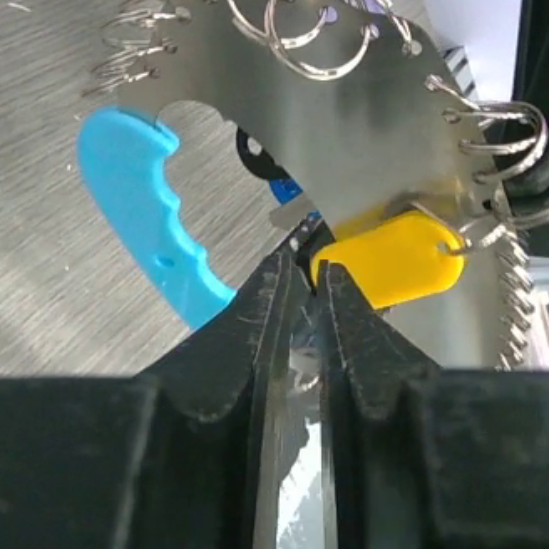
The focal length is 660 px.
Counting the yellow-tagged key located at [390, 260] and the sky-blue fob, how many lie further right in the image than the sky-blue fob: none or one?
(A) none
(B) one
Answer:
(B) one
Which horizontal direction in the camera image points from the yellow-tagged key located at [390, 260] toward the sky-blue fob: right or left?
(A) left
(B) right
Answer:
(A) left
